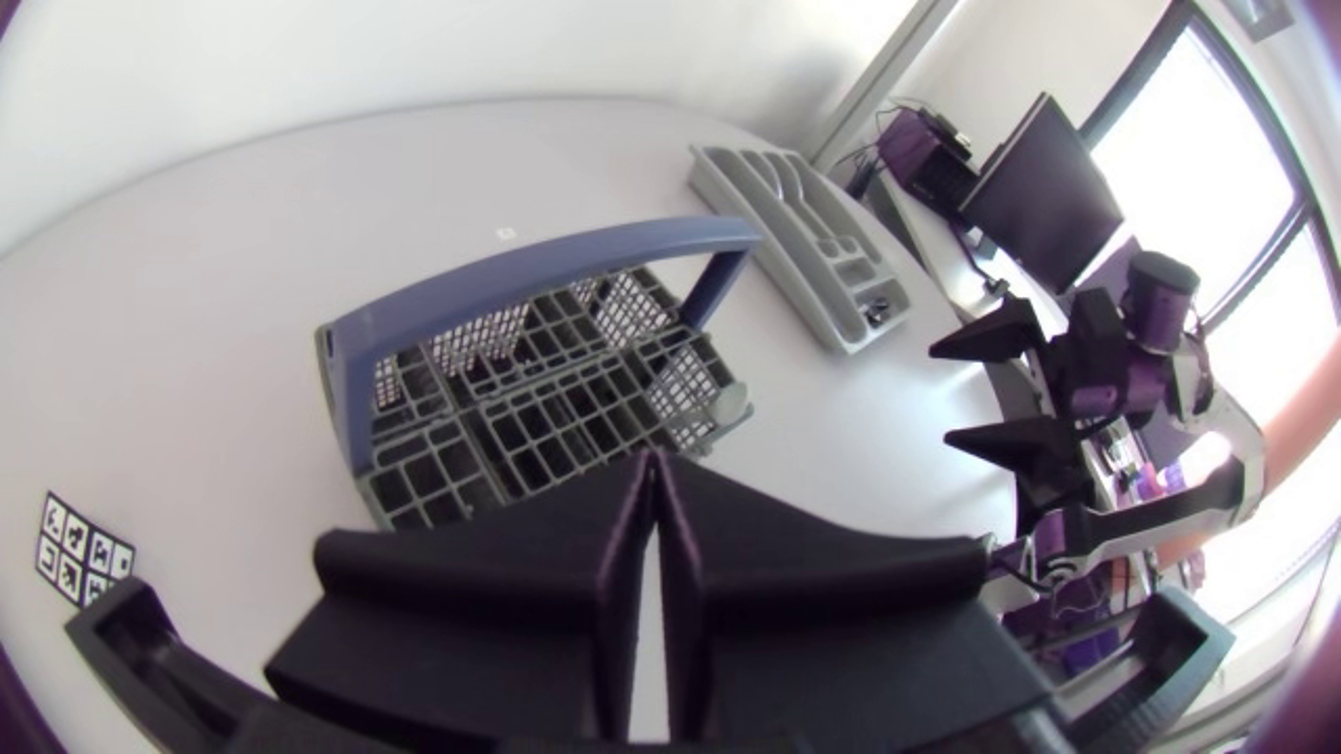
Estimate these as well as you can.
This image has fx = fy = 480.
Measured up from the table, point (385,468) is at 12.4 centimetres.
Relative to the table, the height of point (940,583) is 29.8 centimetres.
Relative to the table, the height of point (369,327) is 20.8 centimetres.
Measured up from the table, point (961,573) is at 29.9 centimetres.
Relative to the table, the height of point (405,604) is 27.3 centimetres.
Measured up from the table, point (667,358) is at 12.1 centimetres.
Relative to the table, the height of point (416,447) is 12.2 centimetres.
